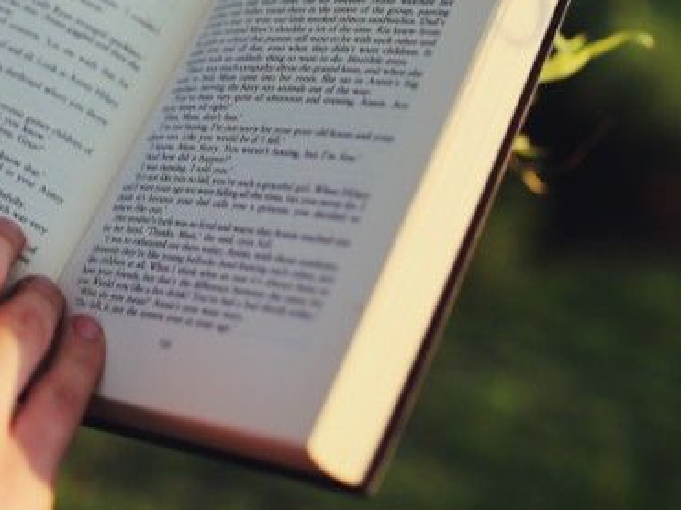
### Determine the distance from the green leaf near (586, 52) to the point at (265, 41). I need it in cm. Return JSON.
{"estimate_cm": 13.9}

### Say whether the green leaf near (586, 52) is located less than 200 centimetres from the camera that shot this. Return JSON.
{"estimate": true}

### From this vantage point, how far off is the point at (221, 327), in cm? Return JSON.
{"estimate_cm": 70.1}

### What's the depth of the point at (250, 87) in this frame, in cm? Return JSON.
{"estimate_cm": 76.8}

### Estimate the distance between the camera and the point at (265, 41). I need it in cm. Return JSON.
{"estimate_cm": 78.0}

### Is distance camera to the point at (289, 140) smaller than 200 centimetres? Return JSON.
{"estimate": true}

